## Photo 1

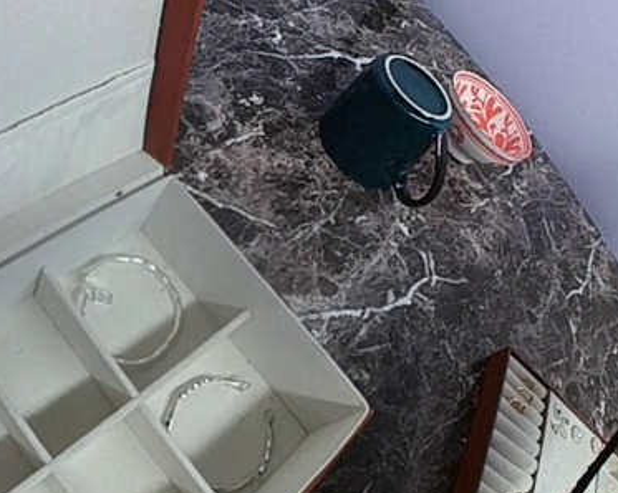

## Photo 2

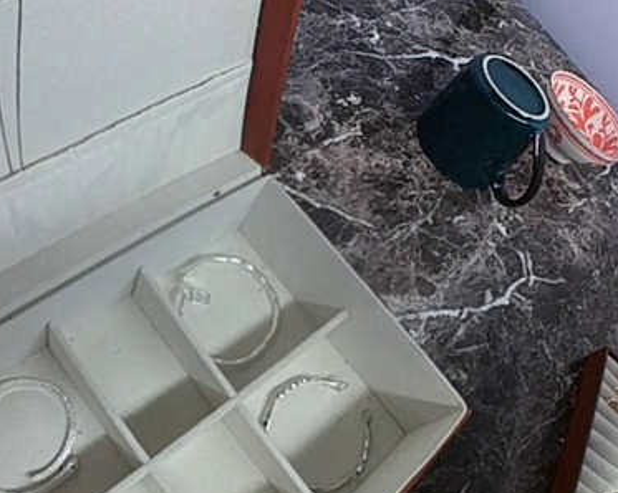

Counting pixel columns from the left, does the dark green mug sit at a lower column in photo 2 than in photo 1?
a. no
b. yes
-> a. no
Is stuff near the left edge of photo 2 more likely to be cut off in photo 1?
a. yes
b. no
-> a. yes
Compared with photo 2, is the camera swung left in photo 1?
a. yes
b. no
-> b. no
